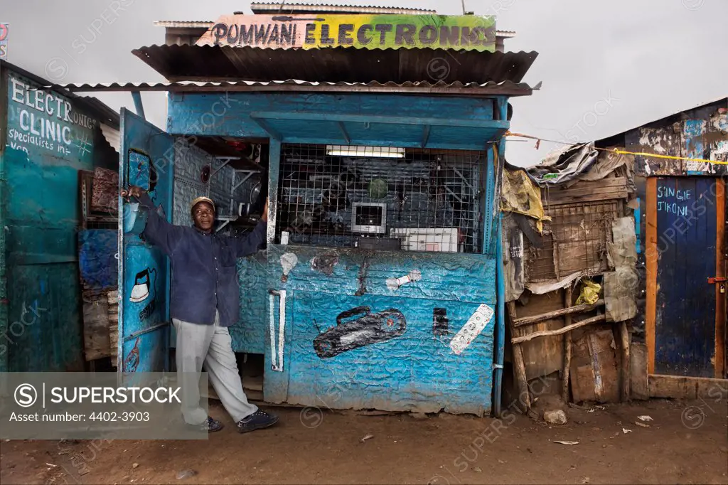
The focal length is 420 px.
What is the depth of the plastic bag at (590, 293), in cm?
502.7
